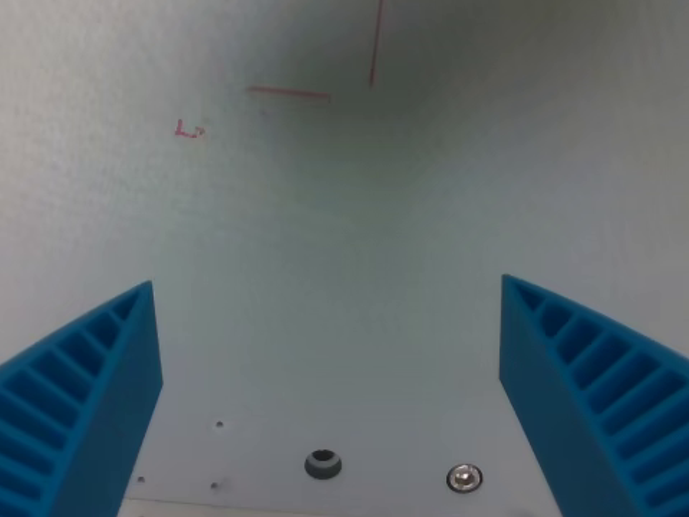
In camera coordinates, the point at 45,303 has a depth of 30.8 centimeters.
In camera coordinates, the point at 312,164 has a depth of 28.7 centimeters.
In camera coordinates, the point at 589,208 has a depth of 29.8 centimeters.
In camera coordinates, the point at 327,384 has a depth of 32.8 centimeters.
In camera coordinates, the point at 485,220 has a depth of 29.8 centimeters.
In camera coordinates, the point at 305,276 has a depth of 30.7 centimeters.
